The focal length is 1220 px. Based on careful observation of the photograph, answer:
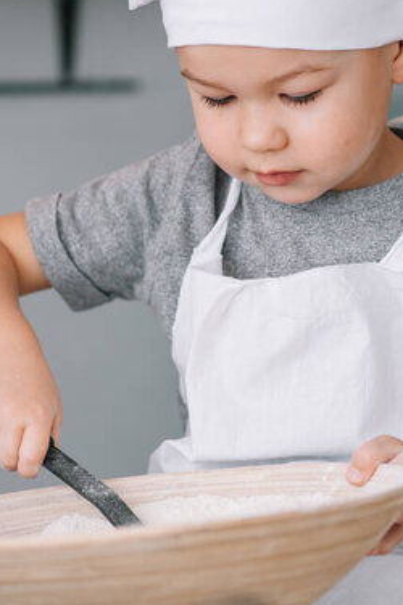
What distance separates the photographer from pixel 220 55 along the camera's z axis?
90cm

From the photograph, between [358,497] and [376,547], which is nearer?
[358,497]

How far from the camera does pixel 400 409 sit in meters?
0.98

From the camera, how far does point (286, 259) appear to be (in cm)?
106

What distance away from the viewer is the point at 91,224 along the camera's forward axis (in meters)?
1.15

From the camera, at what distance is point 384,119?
975mm

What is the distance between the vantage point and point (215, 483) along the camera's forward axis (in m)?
0.87

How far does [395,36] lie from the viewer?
37.5 inches

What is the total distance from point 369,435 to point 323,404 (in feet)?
0.15

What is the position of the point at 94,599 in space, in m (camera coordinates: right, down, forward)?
(-0.05, 0.15, 0.60)

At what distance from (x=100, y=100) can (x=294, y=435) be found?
1.05 m

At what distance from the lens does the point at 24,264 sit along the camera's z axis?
116cm

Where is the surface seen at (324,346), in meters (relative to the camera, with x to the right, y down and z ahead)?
(0.10, 0.04, 0.99)

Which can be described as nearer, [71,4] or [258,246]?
[258,246]

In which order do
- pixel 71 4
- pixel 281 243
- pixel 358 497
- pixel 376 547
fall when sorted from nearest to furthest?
pixel 358 497
pixel 376 547
pixel 281 243
pixel 71 4

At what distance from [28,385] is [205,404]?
0.17 m

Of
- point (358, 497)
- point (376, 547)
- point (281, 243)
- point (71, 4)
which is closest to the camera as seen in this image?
point (358, 497)

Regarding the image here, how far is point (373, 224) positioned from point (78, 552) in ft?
1.82

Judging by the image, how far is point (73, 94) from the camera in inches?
73.5

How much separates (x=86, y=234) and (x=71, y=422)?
0.82 metres

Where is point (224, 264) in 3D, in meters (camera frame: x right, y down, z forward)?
(0.02, -0.03, 1.09)

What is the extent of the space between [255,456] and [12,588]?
411 millimetres

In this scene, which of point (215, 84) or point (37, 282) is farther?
point (37, 282)
